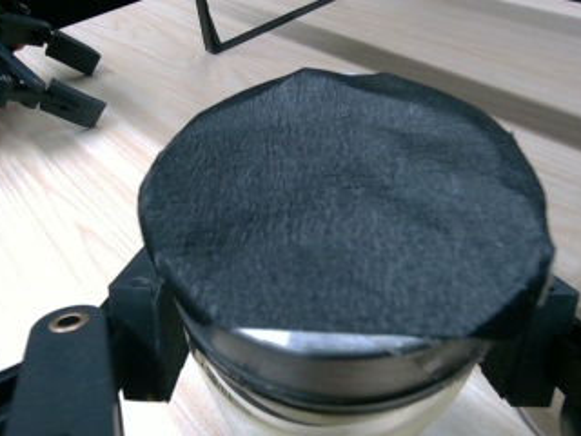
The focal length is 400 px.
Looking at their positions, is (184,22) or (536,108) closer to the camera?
(536,108)

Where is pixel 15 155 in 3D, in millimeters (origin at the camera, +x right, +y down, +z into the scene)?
(-201, -46, 284)

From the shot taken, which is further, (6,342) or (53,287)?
(53,287)

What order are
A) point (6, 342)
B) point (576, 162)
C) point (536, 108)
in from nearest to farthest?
1. point (6, 342)
2. point (576, 162)
3. point (536, 108)

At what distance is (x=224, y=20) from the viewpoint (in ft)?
1.434

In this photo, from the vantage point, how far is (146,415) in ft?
0.523

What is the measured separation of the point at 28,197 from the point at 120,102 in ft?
0.383

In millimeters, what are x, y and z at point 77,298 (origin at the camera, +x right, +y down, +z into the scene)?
(-108, 41, 198)

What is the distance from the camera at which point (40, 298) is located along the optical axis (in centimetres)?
19.9

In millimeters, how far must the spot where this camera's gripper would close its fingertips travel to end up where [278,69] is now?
280

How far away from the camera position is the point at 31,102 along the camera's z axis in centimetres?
26.3

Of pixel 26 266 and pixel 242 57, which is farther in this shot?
pixel 242 57

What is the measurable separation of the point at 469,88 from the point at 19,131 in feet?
1.186

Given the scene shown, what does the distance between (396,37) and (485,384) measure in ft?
1.113

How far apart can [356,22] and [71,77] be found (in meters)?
0.291

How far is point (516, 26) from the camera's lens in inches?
15.72

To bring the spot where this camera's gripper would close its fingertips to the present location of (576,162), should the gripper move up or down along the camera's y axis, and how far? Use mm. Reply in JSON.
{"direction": "up", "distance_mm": 42}

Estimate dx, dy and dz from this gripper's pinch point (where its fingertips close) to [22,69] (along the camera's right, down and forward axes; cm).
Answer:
(-18.6, -10.6, 14.7)

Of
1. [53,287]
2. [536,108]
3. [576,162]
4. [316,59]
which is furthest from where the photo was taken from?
[316,59]

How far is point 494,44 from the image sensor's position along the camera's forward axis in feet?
1.228

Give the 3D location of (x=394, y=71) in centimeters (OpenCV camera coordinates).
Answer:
(9.1, -12.8, 34.5)

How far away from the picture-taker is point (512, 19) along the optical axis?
1.349ft

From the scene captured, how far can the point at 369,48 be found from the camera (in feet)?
1.243

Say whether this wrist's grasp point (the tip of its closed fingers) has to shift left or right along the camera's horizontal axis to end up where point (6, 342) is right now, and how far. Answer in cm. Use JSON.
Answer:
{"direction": "left", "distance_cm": 14.1}

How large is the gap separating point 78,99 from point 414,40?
306 mm

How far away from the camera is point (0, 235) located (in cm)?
23.0

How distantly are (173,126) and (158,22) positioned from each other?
0.214 meters
